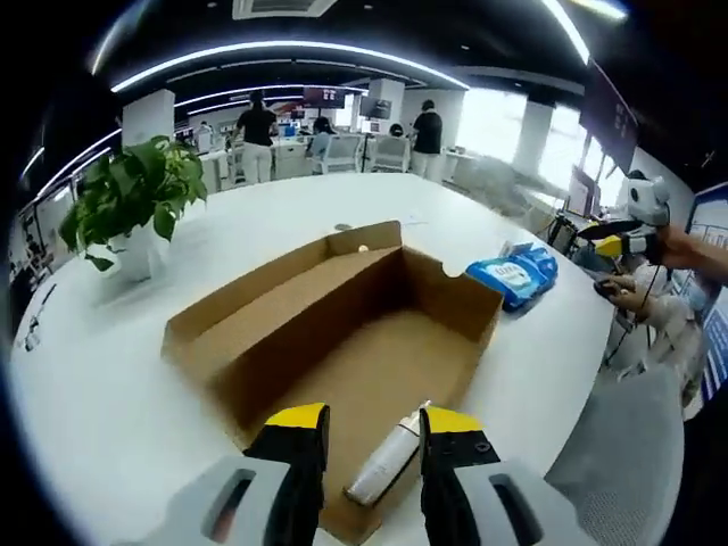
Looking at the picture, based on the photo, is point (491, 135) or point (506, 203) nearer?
point (506, 203)

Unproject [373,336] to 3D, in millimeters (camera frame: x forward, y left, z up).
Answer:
(307, 1, -52)

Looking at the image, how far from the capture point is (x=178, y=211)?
1.048 feet

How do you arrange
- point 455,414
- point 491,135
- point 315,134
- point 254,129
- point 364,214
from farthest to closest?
point 491,135
point 315,134
point 254,129
point 364,214
point 455,414

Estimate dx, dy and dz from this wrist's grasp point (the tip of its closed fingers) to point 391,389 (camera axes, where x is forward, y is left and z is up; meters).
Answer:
(0.125, -0.021, -0.052)

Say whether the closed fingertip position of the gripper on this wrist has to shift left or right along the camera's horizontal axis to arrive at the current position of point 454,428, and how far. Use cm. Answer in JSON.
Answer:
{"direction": "right", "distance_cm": 3.5}

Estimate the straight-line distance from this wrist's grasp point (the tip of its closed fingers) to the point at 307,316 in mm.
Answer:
114

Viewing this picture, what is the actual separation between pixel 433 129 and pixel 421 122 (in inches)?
7.42

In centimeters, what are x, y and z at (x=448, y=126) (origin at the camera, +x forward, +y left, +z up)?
(375.6, -147.8, 338.3)

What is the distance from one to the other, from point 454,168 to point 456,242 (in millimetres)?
4074

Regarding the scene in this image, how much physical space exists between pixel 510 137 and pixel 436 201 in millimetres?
4047

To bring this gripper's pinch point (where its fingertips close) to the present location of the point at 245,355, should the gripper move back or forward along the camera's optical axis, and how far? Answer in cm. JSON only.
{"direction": "forward", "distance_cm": 4.2}

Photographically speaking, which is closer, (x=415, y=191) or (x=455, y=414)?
(x=455, y=414)

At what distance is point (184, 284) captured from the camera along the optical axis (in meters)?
0.339

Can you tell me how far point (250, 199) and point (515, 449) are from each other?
35.40 inches

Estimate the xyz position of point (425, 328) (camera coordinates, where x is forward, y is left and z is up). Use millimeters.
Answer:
(326, -71, -45)

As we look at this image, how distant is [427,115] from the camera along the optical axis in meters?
2.411

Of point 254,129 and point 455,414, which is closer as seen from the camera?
point 455,414

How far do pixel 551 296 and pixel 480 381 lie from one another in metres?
0.334

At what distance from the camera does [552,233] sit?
914 millimetres

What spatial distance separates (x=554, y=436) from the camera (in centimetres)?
20.2

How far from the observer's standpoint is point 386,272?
1.014ft

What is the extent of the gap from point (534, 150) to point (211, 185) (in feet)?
16.199

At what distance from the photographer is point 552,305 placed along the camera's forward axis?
412 mm

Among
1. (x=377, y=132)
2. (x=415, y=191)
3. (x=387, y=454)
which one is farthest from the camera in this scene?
(x=377, y=132)

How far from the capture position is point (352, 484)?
15.0 cm

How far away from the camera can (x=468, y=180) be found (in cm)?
372.1
